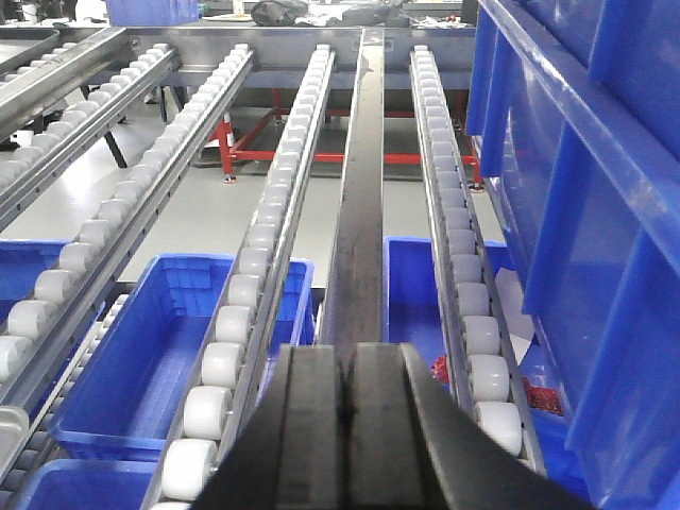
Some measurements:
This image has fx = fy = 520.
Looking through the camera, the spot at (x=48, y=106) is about 0.768 m away.
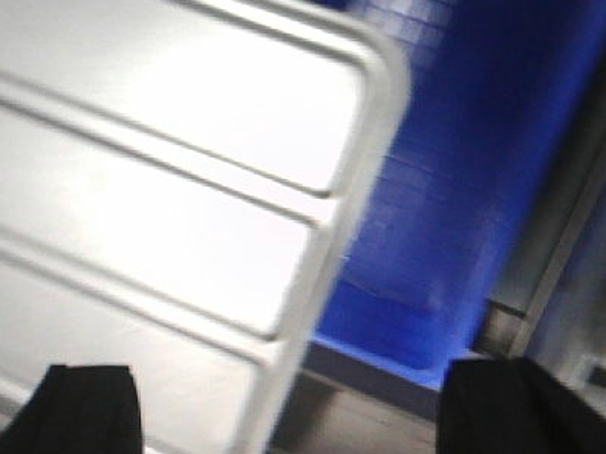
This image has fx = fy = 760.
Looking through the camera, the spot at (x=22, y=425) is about 0.091 m away.
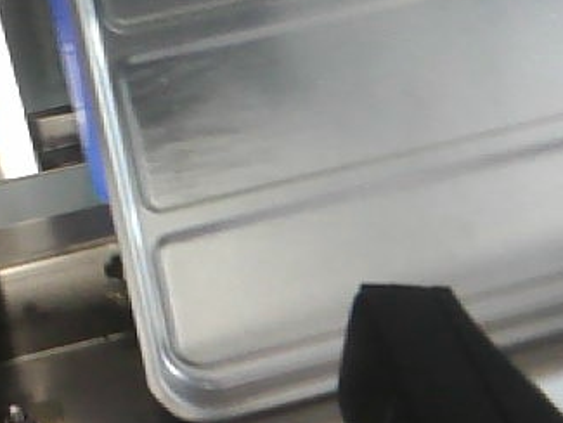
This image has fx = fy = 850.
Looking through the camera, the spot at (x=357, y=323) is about 0.117 m away.
